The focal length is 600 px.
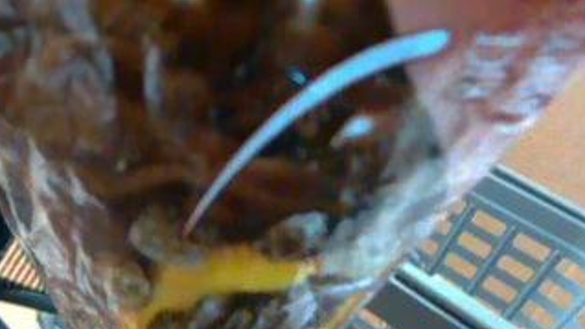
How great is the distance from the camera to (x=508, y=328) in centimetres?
29.1

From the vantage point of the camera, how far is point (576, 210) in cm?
53.5

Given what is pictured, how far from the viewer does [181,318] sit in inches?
2.51

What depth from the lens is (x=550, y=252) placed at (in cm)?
54.7

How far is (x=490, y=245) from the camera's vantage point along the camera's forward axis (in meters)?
0.566

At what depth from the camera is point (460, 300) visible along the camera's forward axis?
29.3 cm
